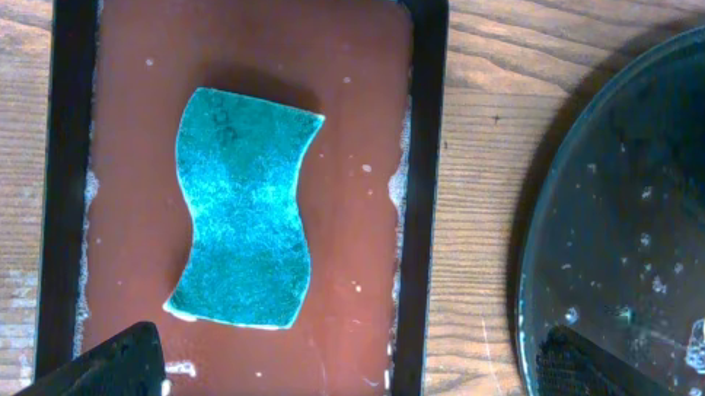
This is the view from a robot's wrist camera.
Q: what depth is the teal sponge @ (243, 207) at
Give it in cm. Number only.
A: 24
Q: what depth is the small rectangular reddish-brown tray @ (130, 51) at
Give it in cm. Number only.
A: 25
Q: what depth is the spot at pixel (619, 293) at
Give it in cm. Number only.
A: 32
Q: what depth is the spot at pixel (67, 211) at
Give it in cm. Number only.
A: 23
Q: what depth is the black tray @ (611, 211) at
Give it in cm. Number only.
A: 31
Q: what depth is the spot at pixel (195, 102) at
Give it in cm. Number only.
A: 24
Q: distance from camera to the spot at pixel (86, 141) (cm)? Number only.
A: 24
